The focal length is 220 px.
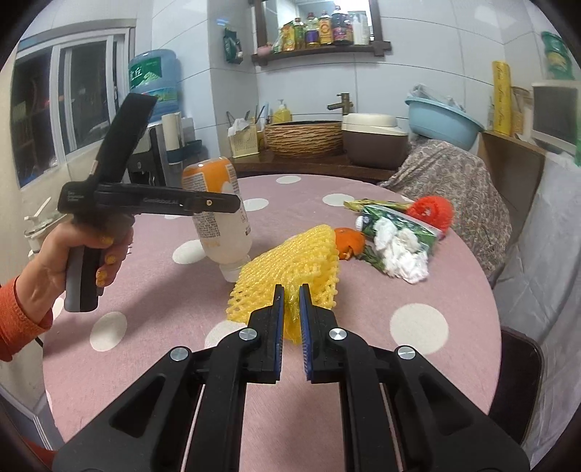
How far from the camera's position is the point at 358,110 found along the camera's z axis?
100.0 centimetres

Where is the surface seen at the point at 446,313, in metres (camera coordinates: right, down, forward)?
(0.178, 0.091, 0.202)

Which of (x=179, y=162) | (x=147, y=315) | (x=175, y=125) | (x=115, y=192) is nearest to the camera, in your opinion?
(x=115, y=192)

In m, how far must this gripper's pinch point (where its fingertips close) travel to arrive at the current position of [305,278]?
0.013

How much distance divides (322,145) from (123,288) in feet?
2.593

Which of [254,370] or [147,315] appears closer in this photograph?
[254,370]

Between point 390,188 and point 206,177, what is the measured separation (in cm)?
66.1

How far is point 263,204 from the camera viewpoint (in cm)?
48.5

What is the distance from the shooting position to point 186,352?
0.062 metres

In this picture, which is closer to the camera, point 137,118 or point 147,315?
point 137,118

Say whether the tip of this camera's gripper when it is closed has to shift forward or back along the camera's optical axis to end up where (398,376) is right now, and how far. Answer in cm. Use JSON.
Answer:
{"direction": "back", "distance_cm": 7.5}

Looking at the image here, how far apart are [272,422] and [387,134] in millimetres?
740

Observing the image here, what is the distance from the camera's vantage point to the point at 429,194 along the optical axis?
0.645 m

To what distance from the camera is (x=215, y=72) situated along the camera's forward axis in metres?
0.815

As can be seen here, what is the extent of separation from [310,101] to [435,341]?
1231 mm

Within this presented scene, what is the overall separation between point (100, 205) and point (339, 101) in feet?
3.908

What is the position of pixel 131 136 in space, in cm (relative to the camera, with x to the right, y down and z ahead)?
(-12.8, -7.9, 13.2)

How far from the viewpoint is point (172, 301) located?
0.829ft

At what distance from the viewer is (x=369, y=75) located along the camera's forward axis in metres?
0.875

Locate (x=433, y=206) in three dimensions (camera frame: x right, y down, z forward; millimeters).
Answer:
(215, -44, 290)

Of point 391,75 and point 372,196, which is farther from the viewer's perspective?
point 391,75

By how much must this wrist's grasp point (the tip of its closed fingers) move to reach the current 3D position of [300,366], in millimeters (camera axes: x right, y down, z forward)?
(7, 84, 49)

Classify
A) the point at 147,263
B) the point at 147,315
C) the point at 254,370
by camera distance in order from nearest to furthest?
the point at 254,370, the point at 147,315, the point at 147,263

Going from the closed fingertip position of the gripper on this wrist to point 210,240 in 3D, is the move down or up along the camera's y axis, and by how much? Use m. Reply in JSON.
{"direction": "up", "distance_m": 0.030}

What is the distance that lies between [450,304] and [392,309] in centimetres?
7.9

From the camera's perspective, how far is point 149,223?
46.0 cm

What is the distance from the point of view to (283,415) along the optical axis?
13.7 centimetres
